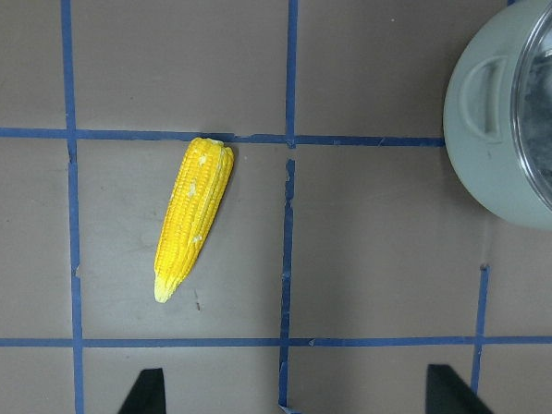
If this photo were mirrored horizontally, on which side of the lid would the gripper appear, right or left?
right
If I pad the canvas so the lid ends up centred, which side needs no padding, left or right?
left
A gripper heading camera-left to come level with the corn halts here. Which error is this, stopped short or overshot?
stopped short
